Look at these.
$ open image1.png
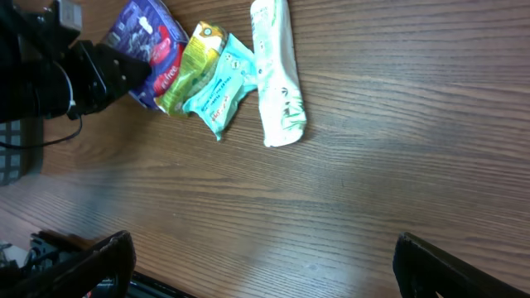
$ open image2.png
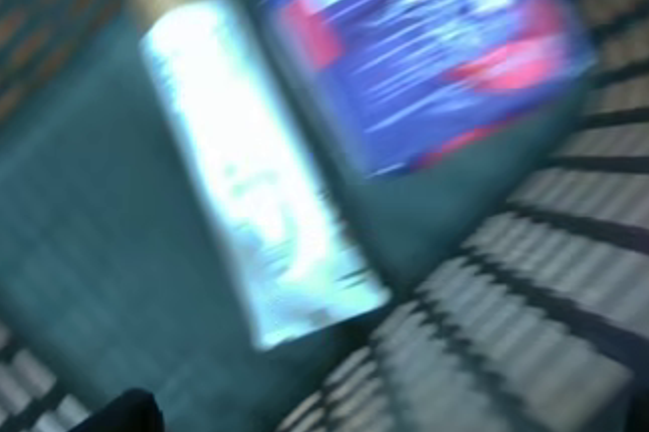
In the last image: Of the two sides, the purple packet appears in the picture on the right.
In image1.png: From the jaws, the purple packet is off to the left as seen in the photo.
